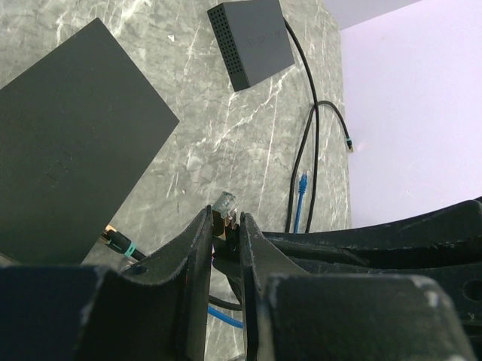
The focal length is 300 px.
gripper advance needed to reach the dark TP-LINK switch at x=250, y=31 ... 30.8 cm
the dark TP-LINK switch at x=250, y=31 lateral side vs the fingertips ... Right
